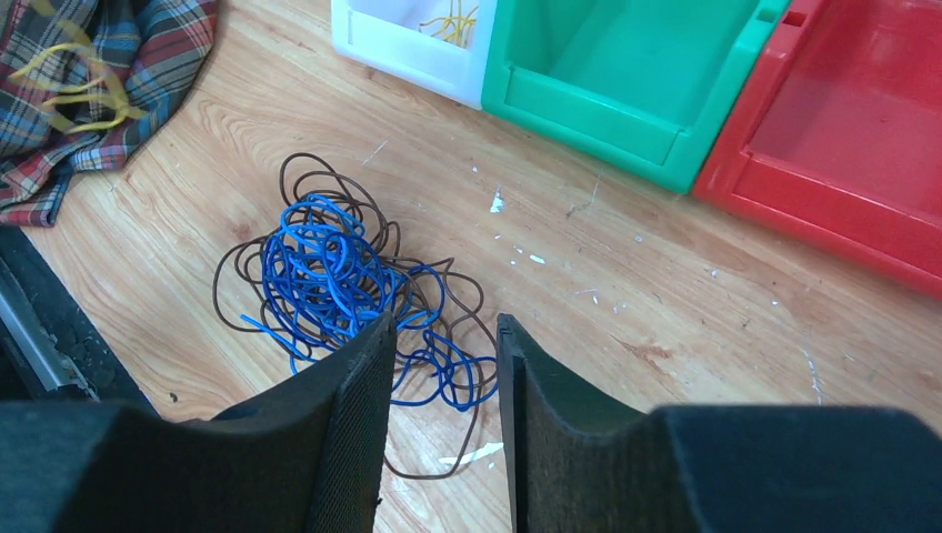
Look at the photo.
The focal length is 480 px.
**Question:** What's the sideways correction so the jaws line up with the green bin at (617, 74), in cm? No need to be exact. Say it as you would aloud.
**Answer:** Right: ten centimetres

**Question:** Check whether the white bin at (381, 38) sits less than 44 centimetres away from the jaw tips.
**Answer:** Yes

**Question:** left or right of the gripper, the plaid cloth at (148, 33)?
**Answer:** Left

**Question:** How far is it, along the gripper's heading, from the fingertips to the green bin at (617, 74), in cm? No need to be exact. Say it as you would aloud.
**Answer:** Nineteen centimetres

